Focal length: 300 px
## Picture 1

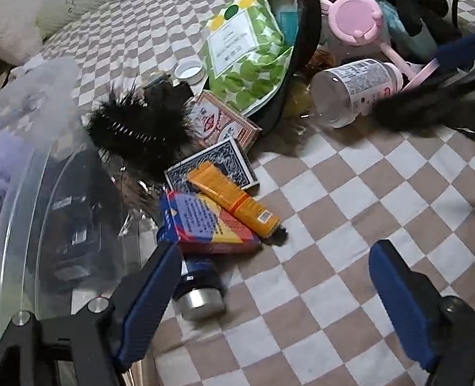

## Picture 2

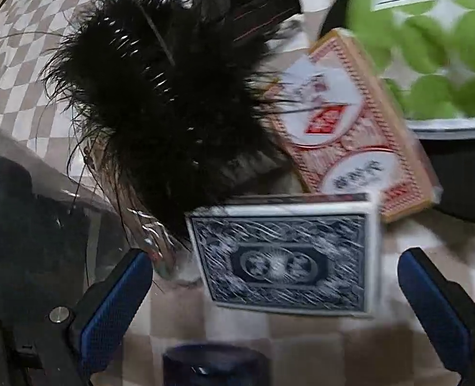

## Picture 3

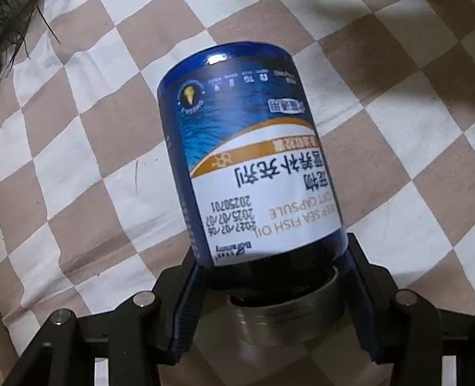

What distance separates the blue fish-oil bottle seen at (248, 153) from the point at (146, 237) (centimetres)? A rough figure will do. around 6 cm
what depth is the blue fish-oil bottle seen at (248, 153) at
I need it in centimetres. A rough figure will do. around 9 cm
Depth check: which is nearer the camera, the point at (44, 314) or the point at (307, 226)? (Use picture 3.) the point at (307, 226)
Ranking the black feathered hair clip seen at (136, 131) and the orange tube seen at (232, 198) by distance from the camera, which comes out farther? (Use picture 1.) the black feathered hair clip
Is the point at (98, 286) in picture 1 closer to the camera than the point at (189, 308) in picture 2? nope
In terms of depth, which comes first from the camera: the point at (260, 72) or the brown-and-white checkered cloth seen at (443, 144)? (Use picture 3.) the point at (260, 72)
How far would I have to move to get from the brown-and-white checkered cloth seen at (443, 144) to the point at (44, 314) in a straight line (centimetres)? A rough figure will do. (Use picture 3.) around 22 cm
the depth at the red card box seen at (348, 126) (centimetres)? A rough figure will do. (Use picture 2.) around 12 cm
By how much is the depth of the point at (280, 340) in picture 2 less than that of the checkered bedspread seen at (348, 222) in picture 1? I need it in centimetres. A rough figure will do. 12 cm
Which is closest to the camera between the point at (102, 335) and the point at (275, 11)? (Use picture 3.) the point at (102, 335)
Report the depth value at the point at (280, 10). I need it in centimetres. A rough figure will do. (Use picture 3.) around 13 cm
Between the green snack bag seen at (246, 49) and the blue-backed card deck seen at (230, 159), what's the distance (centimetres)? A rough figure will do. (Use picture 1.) around 13 cm
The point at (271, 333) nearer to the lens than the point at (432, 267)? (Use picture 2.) nope
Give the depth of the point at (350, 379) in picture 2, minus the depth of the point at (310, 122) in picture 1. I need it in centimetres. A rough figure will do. -21 cm
